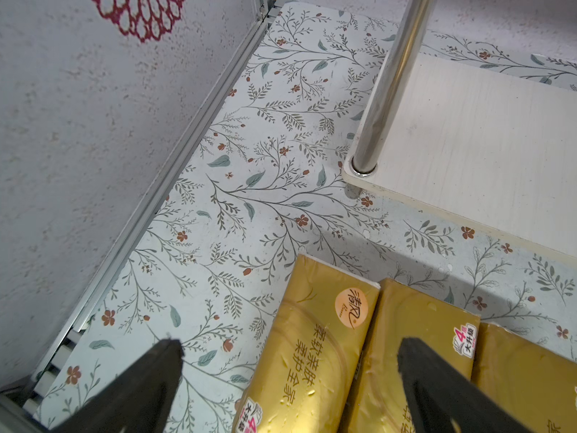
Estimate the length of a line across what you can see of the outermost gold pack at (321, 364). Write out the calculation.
Physical size: about 7.6 cm
Opposite edges: (266, 342), (352, 377)
Size in pixels = sqrt((352 - 266)^2 + (377 - 342)^2) = 93 px
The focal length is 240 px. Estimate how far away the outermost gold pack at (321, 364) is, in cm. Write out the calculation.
Distance = focal length * physical size / size in pixels = 240 * 7.6 / 93 = 19.6 cm
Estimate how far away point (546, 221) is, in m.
0.236
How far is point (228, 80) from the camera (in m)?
0.436
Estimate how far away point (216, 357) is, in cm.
27.4
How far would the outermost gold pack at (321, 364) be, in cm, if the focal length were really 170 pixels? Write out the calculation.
Distance = focal length * physical size / size in pixels = 170 * 7.6 / 93 = 13.9 cm
